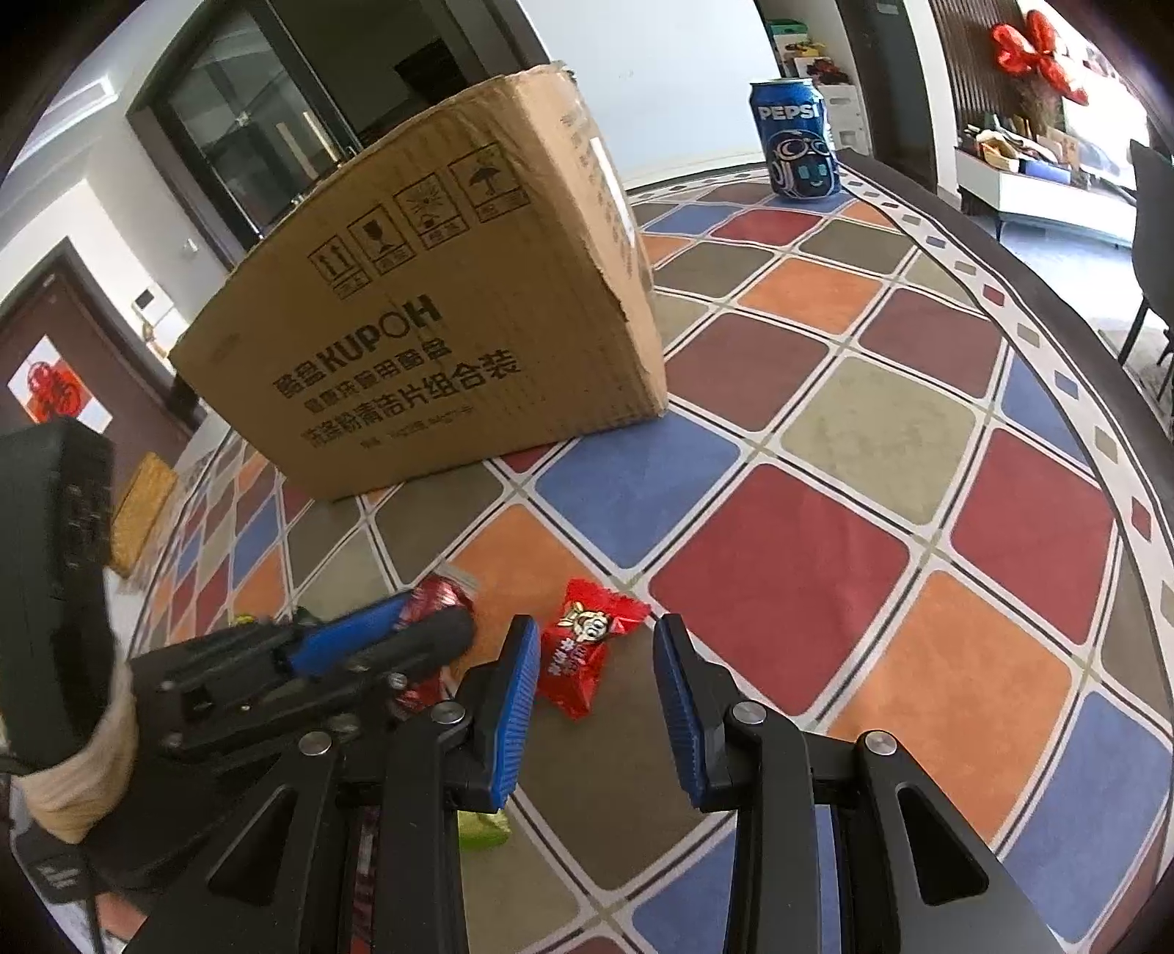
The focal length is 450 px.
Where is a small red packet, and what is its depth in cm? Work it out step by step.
Pixel: (596, 614)
Edge pixels: (548, 698), (612, 591)
Size in the image = √((612 - 548)² + (698 - 591)²) = 125 px
Real size ≈ 4.0 cm
Depth = focal length · real size / size in the image = 450 · 4.0 / 125 = 14.4 cm
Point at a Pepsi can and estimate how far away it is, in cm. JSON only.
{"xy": [805, 177], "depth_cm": 26.1}
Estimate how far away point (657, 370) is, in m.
0.183
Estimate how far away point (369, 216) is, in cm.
11.2
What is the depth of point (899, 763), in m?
0.057
